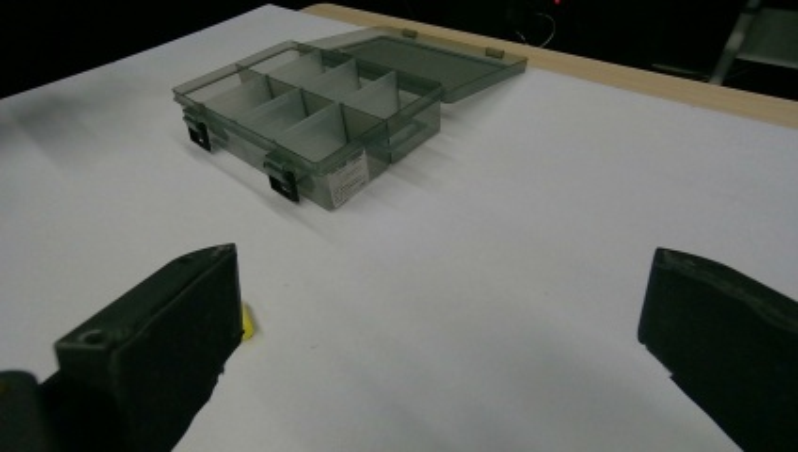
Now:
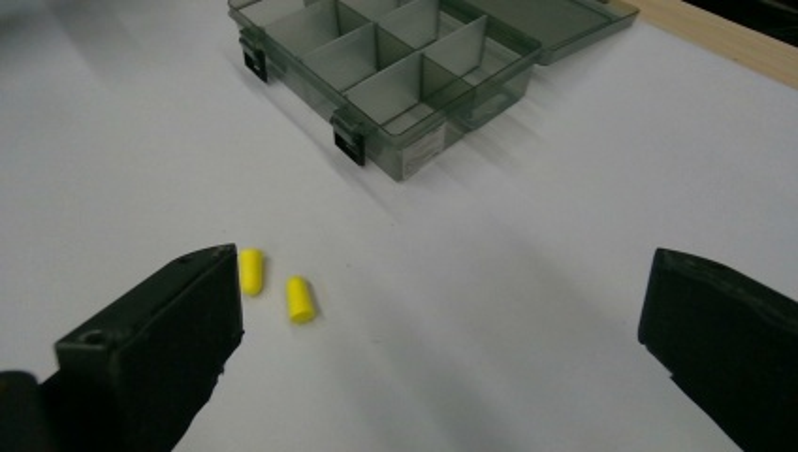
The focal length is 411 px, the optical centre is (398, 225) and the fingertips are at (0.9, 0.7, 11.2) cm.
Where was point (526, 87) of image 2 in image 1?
[438, 124]
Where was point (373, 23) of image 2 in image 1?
[299, 88]
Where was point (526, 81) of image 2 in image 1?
[437, 119]
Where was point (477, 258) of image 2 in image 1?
[408, 263]
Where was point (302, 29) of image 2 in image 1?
[239, 102]
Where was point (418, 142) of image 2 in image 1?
[342, 169]
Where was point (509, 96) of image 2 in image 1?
[419, 125]
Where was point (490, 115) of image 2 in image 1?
[408, 145]
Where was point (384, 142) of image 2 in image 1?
[310, 172]
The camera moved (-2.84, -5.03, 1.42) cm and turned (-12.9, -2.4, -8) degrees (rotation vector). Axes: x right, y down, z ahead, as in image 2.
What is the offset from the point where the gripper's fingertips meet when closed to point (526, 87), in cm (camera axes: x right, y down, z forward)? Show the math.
Match in image 1: (438, 124)
Lens distortion: small
Without the rotation = (438, 124) rotated by (12.9, 2.4, 8) degrees = (481, 26)
Parallax in y = 26 - 87 = -61 px
Pixels from centre = 26 - 225 = -199 px
Depth = (focal length · move down - pixels from centre · move ahead) / parallax = (411 · (-5.03) - (-199) · 1.42) / (-61) = (-2067.33 - (-282.58)) / (-61) = -1784.75 / (-61) = 29.3 cm
Right of the camera = (x - centre x) · depth / focal length = (526 - 398) · 29.3 / 411 = 9.1 cm
Down from the camera = (y - centre y) · depth / focal length = (87 - 225) · 29.3 / 411 = -9.8 cm
Offset = (right, down, depth) - fingertips = (9.1, -9.8, 29.3) - (0.9, 0.7, 11.2) = (8.2, -10.5, 18.1) cm
Between the fingers? no
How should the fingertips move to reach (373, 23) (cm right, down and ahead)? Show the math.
Match in image 1: (299, 88)
Lens distortion: small
Without the rotation = (299, 88) rotated by (12.9, 2.4, 8) degrees = (336, -36)
Parallax in y = -36 - 23 = -59 px
Pixels from centre = -36 - 225 = -261 px
Depth = (focal length · move down - pixels from centre · move ahead) / parallax = (411 · (-5.03) - (-261) · 1.42) / (-59) = (-2067.33 - (-370.62)) / (-59) = -1696.71 / (-59) = 28.8 cm
Right of the camera ≈ -1.7 cm
Down from the camera ≈ -14.3 cm
Offset = (right, down, depth) - fingertips = (-1.7, -14.3, 28.8) - (0.9, 0.7, 11.2) = (-2.6, -15.0, 17.6) cm
Between the fingers? no
